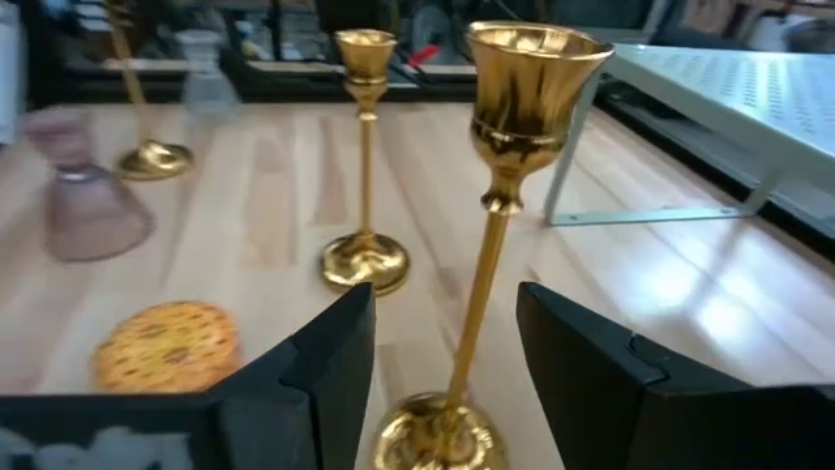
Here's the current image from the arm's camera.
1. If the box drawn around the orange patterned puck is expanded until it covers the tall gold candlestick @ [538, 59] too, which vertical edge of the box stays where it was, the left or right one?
Left
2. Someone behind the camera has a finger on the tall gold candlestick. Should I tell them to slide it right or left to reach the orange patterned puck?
Left
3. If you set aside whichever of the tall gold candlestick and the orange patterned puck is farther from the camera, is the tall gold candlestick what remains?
Yes
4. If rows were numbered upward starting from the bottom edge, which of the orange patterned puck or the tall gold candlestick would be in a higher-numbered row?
The tall gold candlestick
